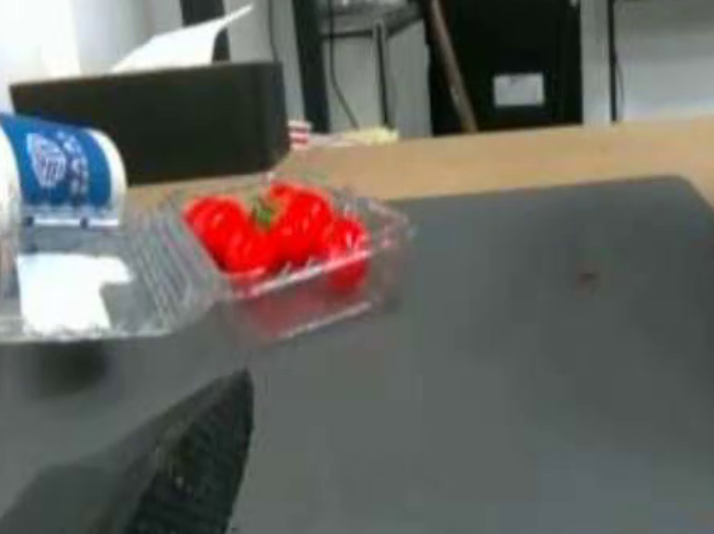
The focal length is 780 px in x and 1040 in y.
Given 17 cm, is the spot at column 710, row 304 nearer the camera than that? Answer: nope
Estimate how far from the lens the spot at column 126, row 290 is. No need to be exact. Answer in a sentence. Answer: The depth is 41 cm.
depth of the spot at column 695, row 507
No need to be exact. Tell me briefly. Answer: 21 cm or so.
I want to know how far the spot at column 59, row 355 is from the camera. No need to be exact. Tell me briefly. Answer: Around 41 cm.
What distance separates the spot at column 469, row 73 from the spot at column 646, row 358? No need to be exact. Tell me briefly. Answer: Straight line: 260 cm.
